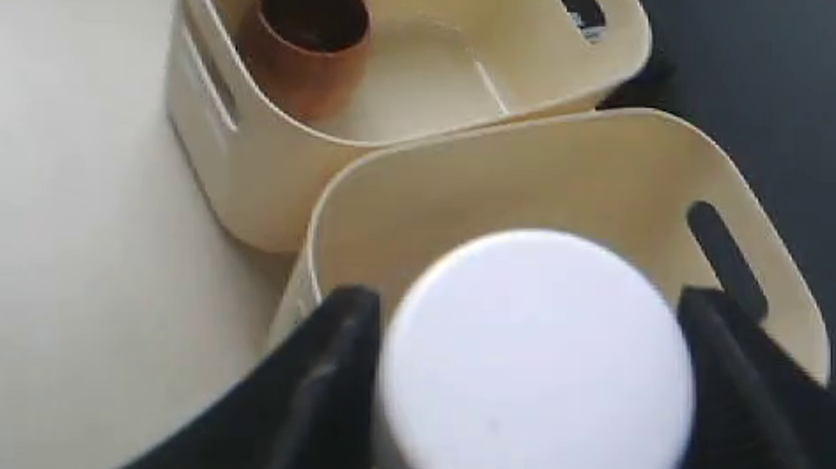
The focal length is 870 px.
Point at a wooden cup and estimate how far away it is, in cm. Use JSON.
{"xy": [284, 52], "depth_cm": 48.4}
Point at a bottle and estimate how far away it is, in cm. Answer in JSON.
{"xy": [535, 393], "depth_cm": 9.8}
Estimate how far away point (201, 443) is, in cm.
7.8
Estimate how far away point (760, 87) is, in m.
0.924
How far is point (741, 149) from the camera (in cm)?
95.1
